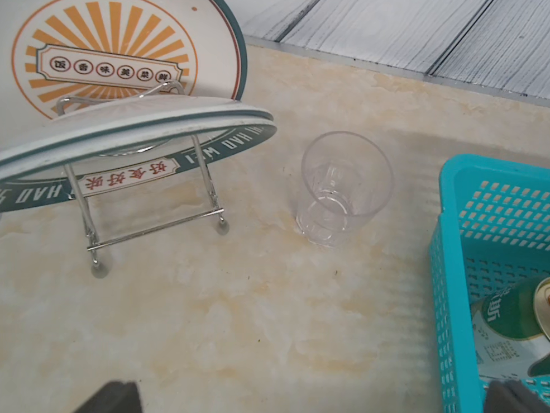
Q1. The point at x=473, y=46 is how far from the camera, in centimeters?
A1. Approximately 47.8 centimeters

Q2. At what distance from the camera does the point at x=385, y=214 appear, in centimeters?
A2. Approximately 40.4 centimeters

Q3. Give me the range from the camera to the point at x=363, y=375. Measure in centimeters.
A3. Approximately 33.7 centimeters

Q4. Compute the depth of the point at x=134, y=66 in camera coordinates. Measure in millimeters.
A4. Approximately 286 millimeters

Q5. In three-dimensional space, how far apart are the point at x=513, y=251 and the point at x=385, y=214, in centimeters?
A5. Approximately 14.1 centimeters

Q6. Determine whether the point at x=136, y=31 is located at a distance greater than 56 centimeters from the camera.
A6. No

